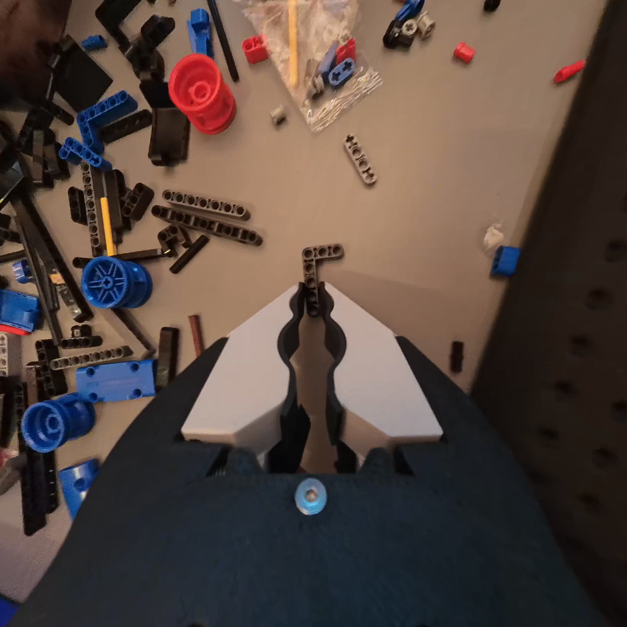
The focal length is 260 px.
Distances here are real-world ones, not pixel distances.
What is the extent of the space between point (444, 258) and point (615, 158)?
7.6 cm

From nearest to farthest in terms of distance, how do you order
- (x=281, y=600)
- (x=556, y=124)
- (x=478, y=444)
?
(x=281, y=600), (x=478, y=444), (x=556, y=124)

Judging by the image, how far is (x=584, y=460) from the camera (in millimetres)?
117

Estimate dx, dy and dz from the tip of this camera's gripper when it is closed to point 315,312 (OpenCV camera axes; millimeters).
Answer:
(1, 15, 2)

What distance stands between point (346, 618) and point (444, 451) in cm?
3.6

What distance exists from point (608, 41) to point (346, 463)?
0.248 m

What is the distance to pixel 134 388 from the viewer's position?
165 millimetres

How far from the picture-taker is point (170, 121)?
0.540 ft

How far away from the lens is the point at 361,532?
0.045 meters

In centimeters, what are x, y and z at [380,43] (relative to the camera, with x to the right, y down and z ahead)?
(3.8, -15.2, 14.8)

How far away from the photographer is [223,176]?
0.536ft

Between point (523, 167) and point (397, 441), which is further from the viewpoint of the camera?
point (523, 167)

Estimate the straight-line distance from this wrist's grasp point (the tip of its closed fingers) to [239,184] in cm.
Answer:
7.9

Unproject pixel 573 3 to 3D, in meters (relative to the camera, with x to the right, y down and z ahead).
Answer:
(0.132, -0.157, 0.133)

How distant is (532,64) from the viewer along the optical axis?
0.448 ft

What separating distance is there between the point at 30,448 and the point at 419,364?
25.3cm

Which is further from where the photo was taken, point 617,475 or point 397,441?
point 617,475

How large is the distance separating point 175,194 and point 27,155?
0.123m

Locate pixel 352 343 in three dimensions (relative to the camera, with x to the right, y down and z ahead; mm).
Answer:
(14, 11, 92)

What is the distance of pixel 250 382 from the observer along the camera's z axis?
0.077m

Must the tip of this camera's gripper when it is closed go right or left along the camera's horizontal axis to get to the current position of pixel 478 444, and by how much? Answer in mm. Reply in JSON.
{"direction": "right", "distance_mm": 38}

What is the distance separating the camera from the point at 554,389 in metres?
0.119

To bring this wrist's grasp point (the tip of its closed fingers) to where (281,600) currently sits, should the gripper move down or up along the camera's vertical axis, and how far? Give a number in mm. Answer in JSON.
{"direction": "down", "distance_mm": 57}

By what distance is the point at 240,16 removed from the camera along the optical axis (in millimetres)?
160

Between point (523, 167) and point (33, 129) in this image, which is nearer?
point (523, 167)

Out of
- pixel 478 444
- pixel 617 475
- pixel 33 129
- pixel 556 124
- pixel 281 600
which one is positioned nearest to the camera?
pixel 281 600

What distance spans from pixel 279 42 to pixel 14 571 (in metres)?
0.398
